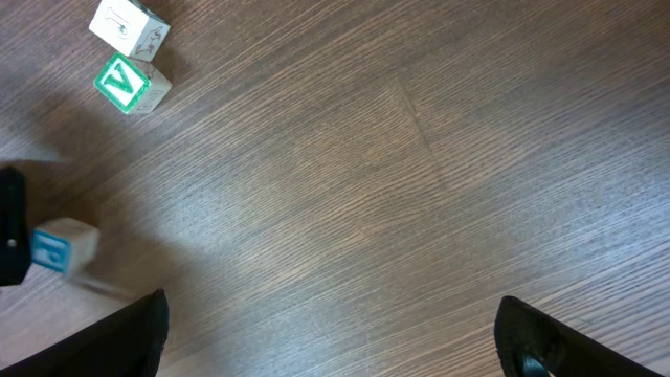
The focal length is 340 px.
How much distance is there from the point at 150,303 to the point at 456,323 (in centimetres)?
27.2

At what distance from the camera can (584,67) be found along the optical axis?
239mm

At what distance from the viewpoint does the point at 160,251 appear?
286 millimetres

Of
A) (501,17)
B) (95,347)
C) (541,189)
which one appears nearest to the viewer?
(95,347)

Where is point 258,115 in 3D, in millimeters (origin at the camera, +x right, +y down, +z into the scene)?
(-56, -54, 255)

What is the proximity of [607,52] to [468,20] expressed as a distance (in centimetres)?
10.1

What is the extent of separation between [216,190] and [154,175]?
0.051 m

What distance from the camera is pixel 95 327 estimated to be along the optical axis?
71 millimetres

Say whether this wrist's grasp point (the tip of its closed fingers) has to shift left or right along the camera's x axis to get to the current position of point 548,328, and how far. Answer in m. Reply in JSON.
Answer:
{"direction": "right", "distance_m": 0.047}

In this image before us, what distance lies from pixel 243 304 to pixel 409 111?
8.36 inches

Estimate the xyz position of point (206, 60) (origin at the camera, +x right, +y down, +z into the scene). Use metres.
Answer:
(-0.091, -0.093, 0.247)

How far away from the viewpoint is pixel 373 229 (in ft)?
0.900

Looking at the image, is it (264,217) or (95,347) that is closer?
(95,347)

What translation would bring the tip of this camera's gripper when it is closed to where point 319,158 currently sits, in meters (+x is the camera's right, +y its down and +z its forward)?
(-0.009, -0.057, 0.167)

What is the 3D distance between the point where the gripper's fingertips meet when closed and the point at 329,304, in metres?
0.208

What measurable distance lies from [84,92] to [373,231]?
9.73 inches

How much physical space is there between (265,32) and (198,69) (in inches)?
2.22

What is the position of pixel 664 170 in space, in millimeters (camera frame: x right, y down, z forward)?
(251, -13, 254)

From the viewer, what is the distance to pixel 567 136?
0.251m

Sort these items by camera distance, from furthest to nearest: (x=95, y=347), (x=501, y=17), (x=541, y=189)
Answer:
(x=541, y=189)
(x=501, y=17)
(x=95, y=347)

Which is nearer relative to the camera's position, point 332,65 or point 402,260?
point 332,65

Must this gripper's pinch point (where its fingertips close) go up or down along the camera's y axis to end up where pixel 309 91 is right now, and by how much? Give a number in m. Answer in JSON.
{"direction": "up", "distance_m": 0.105}

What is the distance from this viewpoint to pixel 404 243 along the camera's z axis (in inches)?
10.88

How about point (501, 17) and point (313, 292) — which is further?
point (313, 292)

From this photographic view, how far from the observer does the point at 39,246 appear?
24.8cm

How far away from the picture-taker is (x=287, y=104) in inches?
9.95

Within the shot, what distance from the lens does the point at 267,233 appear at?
0.278 meters
